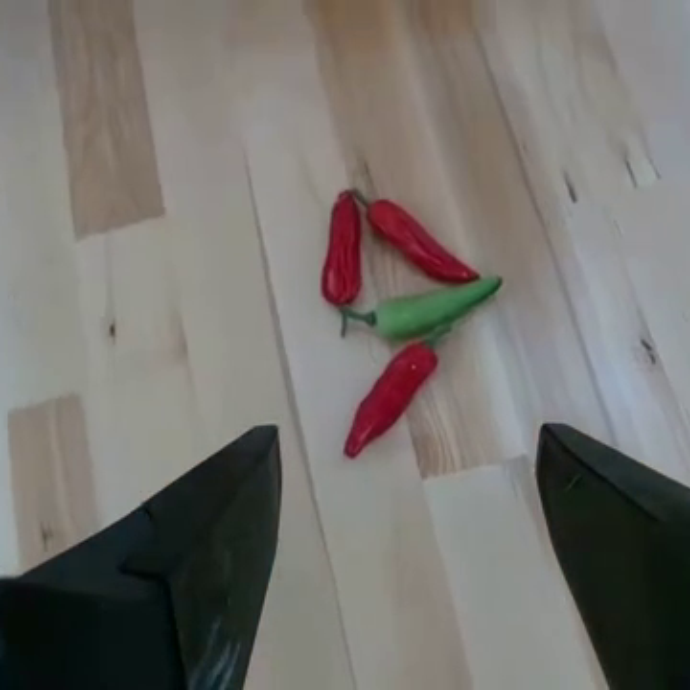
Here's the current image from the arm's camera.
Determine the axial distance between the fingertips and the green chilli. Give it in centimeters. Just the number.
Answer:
14.9
